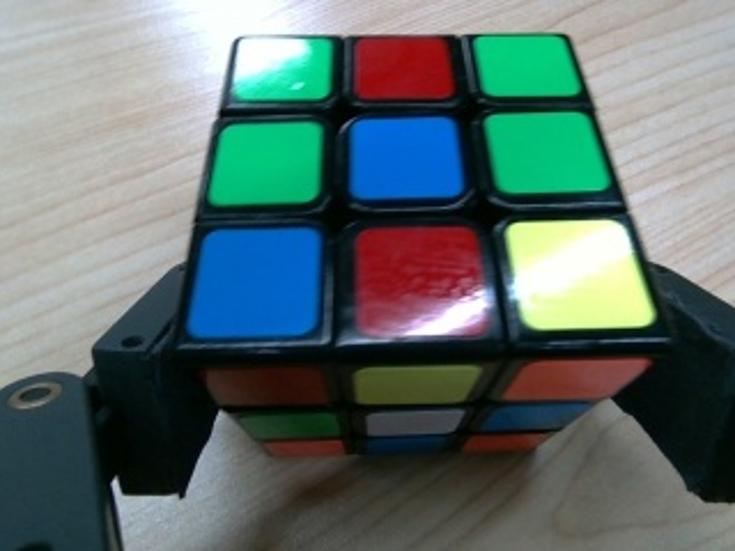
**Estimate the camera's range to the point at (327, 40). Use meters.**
0.075

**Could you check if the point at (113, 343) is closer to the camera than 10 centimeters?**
yes

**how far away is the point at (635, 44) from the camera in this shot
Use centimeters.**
16.6

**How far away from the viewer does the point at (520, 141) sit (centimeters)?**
6.5

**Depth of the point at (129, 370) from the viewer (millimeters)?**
64

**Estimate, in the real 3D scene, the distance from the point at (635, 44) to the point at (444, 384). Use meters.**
0.162

